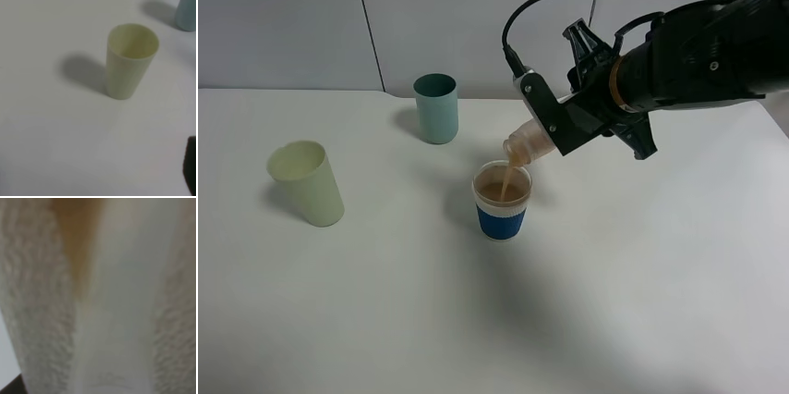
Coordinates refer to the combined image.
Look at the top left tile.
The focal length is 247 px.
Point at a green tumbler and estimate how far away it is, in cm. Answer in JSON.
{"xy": [131, 61], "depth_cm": 29.3}
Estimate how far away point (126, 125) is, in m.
0.347
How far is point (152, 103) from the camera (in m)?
0.372
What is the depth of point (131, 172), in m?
0.305
